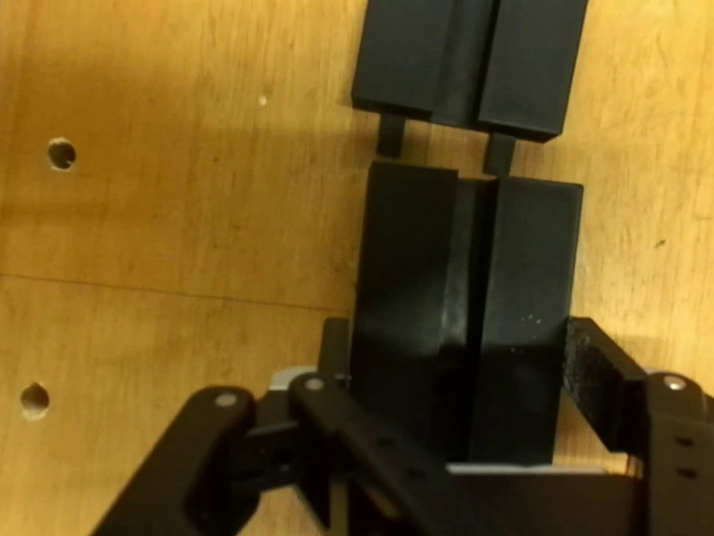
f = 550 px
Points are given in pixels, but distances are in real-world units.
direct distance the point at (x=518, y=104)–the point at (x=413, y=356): 8 cm
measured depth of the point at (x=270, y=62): 18 cm
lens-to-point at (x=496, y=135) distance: 17 cm
